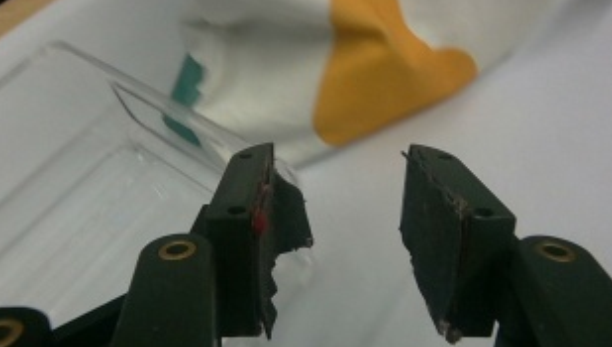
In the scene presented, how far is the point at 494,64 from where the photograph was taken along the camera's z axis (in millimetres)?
266

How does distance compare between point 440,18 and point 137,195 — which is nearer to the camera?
point 440,18

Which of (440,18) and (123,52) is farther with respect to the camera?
(123,52)

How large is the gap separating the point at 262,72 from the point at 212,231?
15.6 cm

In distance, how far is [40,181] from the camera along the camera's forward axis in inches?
10.28

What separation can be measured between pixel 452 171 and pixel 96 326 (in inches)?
2.87

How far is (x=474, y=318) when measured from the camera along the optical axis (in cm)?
8.1

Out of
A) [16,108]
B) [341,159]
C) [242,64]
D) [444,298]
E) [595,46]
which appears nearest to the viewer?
[444,298]

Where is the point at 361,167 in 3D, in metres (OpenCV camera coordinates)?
(0.031, -0.003, 0.239)

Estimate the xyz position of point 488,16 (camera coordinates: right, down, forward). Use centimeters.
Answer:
(10.0, -8.6, 23.5)

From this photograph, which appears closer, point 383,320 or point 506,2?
point 383,320

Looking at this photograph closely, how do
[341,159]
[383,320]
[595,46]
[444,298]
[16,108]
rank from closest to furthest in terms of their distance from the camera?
[444,298] < [383,320] < [341,159] < [595,46] < [16,108]

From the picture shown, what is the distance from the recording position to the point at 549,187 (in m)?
0.219

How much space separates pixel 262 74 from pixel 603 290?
0.184 m

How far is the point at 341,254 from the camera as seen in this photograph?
21.4 centimetres

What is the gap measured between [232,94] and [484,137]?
0.460 ft

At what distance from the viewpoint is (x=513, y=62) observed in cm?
26.6

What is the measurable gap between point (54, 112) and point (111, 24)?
92 mm

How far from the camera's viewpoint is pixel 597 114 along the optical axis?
0.785ft

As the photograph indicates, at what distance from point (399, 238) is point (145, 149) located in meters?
0.161

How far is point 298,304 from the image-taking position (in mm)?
203

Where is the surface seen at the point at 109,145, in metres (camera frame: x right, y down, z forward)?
(-0.124, -0.018, 0.270)

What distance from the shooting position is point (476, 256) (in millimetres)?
77
